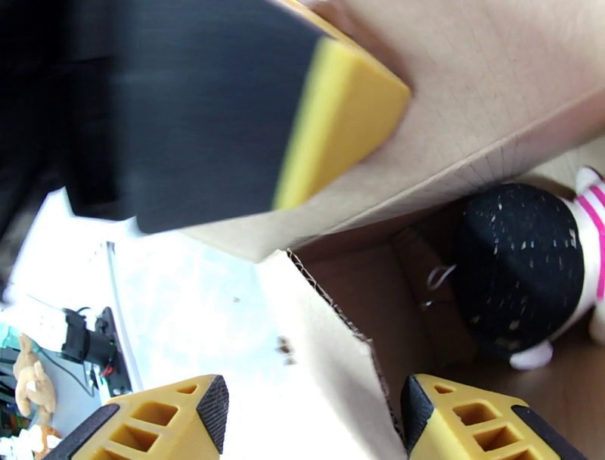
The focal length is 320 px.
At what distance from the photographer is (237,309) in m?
0.397

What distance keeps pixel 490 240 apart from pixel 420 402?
0.341ft

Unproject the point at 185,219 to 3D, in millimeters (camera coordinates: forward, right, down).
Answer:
(62, -26, -3)

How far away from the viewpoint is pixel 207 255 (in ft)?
1.528

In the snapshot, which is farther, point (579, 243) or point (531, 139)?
point (579, 243)

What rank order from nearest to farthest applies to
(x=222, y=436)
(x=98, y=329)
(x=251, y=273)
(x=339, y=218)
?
(x=222, y=436) → (x=339, y=218) → (x=251, y=273) → (x=98, y=329)

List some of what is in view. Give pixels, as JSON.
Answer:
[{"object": "plush", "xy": [529, 280]}]

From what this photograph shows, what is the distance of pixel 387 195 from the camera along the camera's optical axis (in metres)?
0.107

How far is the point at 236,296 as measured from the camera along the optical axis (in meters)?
0.407

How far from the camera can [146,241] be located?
1.848 feet

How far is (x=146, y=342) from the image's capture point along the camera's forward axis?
1.460 feet

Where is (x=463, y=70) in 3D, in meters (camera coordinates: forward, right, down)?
(0.069, 0.040, -0.043)

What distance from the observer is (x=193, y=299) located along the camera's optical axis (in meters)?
0.438

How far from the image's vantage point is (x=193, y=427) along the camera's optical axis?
2.47 inches

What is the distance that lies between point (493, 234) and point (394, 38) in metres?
0.121

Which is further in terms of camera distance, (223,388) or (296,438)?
(296,438)

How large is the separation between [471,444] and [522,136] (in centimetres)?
9.4

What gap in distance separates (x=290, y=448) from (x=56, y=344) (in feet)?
1.220
